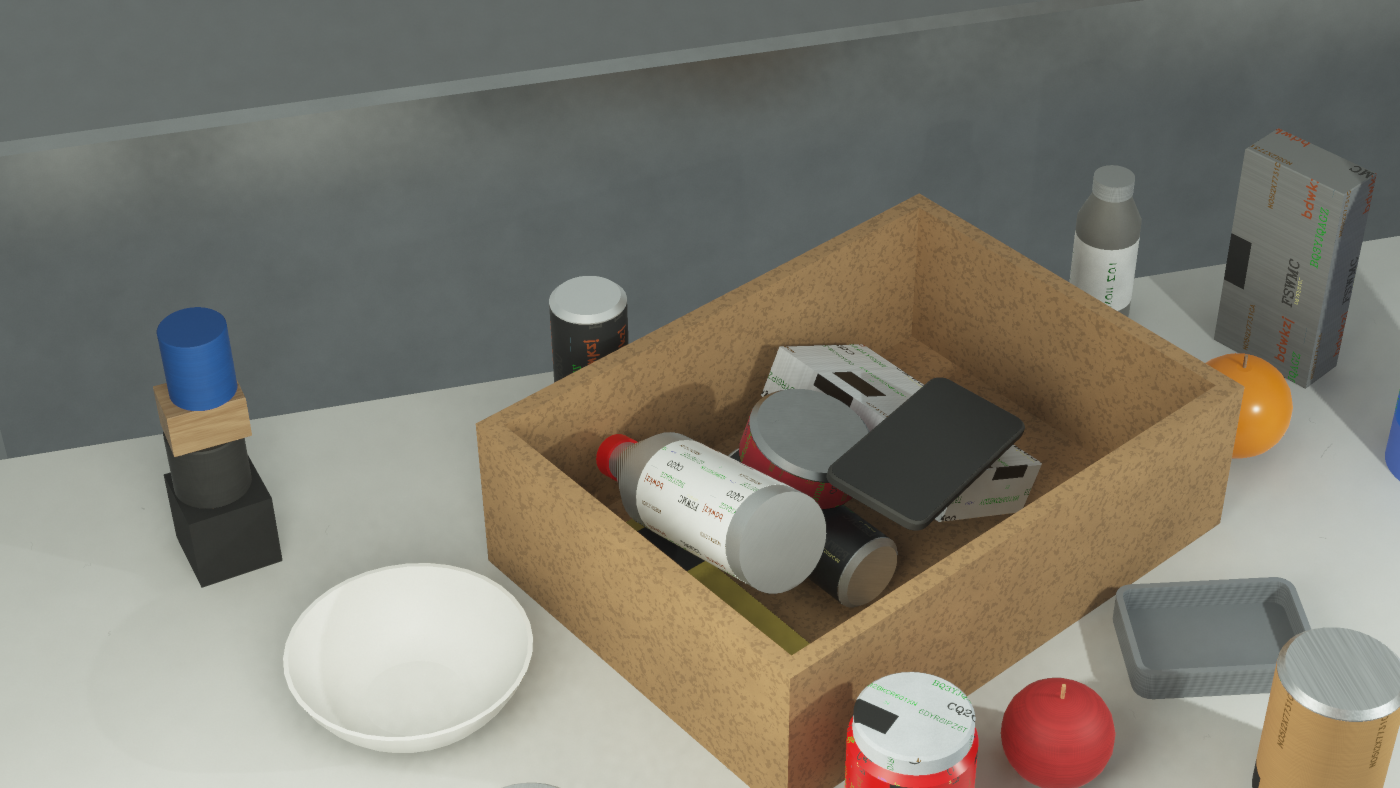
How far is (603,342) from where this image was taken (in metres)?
1.542

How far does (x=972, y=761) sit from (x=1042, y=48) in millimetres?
746

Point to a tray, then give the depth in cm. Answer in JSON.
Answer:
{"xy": [1205, 635], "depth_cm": 147.3}

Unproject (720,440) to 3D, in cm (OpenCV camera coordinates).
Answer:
(1.5, 3.3, 162.7)

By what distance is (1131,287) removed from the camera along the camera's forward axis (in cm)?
172.4

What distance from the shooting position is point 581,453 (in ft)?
5.018

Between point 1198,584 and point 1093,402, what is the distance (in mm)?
167

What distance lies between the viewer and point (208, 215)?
174.5 cm

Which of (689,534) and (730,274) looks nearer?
(689,534)

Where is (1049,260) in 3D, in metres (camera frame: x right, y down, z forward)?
(0.303, -0.116, 1.979)

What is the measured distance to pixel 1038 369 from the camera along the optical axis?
1623mm

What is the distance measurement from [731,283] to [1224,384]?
1.750 feet

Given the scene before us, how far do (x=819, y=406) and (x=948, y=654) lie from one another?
203 millimetres

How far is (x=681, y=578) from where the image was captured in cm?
135.0

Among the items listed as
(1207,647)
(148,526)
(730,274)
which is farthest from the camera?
(730,274)

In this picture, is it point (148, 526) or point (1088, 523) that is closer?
point (1088, 523)

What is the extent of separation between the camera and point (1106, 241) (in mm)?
1683

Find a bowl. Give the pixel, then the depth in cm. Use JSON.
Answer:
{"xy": [408, 656], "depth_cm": 146.3}

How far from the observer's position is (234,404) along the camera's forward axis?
4.786ft
